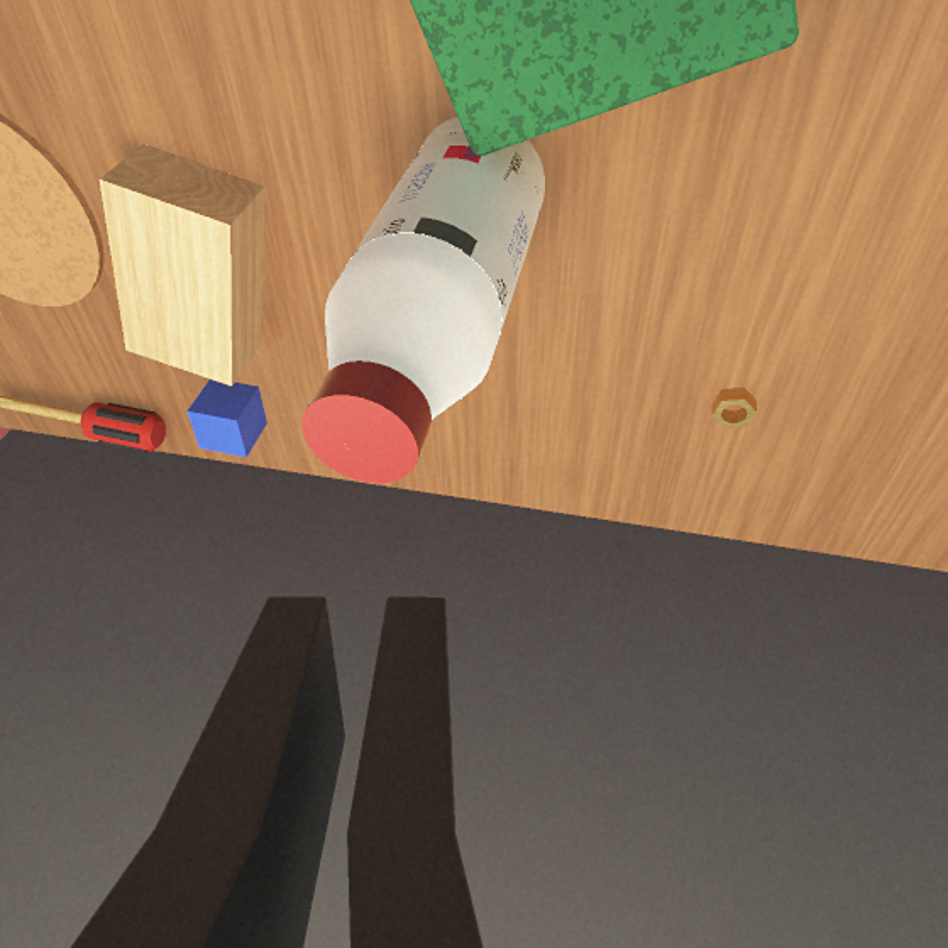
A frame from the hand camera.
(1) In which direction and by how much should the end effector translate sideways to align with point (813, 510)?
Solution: Right by 17.9 cm
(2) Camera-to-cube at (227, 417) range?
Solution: 36.4 cm
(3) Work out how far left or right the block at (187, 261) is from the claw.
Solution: Left by 10.4 cm
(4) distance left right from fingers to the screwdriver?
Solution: Left by 19.5 cm
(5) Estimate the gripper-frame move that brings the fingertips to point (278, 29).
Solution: Left by 5.6 cm, up by 7.0 cm, forward by 22.8 cm
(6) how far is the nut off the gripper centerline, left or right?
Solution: Right by 12.9 cm
